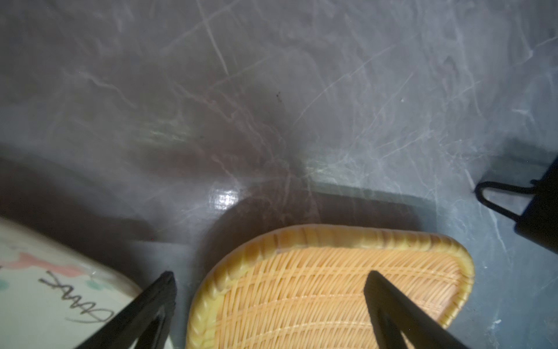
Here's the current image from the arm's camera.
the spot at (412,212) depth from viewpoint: 14 cm
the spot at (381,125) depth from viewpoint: 11 cm
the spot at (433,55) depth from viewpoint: 10 cm
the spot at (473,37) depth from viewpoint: 10 cm
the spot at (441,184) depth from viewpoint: 13 cm
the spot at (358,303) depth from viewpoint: 14 cm
